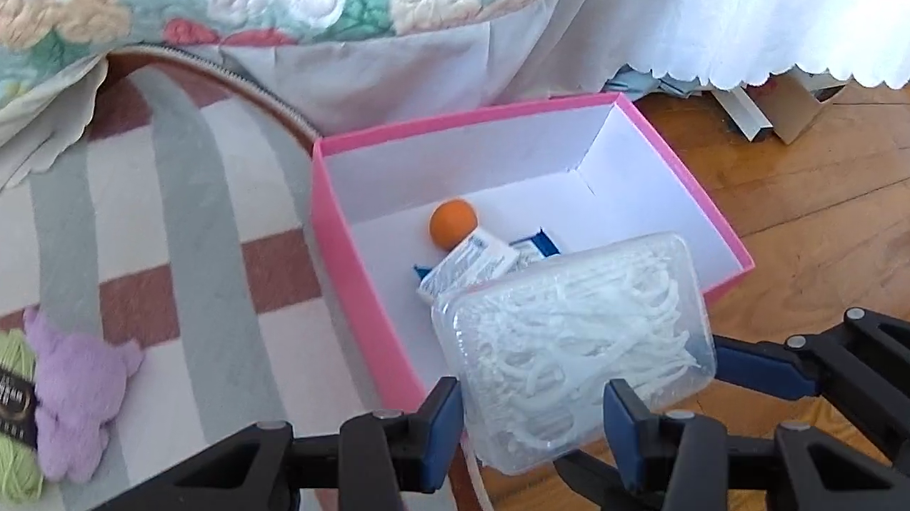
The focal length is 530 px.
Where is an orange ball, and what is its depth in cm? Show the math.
Location: (453, 219)
Edge pixels: (431, 239), (471, 204)
Size in the image = sqrt((471 - 431)^2 + (239 - 204)^2) = 53 px
True size: about 4.3 cm
Distance = focal length * true size / size in the image = 530 * 4.3 / 53 = 43.0 cm
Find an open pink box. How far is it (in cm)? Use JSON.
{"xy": [354, 263], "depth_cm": 30.5}
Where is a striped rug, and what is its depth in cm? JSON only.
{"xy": [188, 254], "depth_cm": 36.9}
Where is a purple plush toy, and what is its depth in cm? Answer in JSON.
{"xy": [79, 395], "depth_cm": 23.7}
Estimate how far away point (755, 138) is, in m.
0.686
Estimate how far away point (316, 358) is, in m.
0.364
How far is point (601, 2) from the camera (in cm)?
47.4
